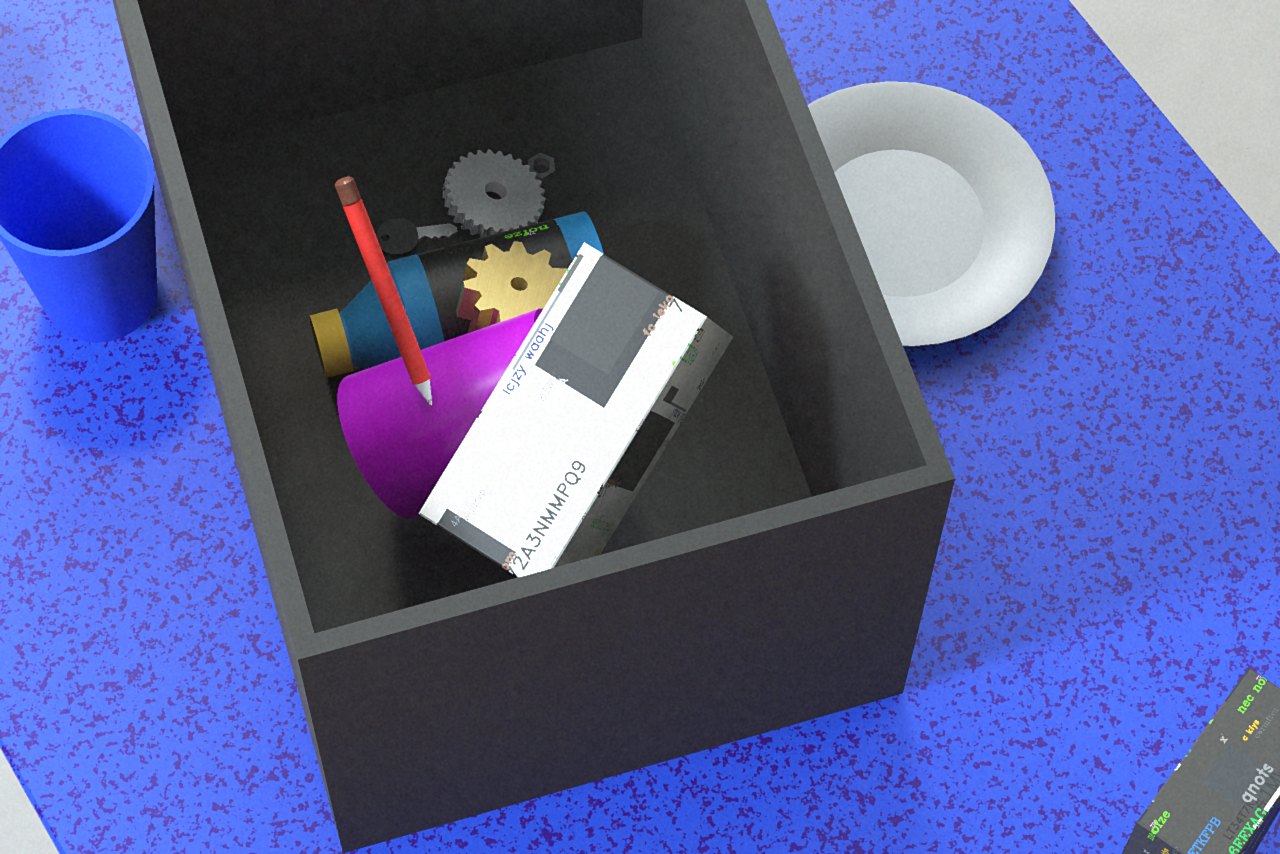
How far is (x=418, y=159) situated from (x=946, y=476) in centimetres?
41.8

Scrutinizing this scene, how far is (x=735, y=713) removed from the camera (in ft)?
4.250

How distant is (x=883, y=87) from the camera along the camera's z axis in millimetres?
1468

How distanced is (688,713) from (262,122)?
387mm

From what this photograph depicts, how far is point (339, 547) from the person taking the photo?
1.364m

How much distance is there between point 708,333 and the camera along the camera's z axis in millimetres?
1211

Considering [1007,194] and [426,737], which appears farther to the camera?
[1007,194]

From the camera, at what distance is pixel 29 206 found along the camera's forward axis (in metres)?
1.385

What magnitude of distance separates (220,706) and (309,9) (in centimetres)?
32.8

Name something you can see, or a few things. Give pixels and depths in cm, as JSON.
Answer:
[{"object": "key", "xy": [409, 236], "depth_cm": 143.6}, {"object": "box", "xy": [576, 419], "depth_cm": 119.6}]

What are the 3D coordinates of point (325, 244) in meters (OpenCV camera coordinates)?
(-0.152, -0.088, 1.437)

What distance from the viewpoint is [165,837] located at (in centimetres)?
130.3

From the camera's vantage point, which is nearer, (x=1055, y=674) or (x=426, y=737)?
(x=426, y=737)

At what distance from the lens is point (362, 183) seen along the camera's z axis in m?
1.453

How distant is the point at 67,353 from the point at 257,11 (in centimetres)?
18.7

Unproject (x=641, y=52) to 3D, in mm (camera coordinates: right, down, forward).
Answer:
(1, -188, 1490)

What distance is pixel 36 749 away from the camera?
4.332ft
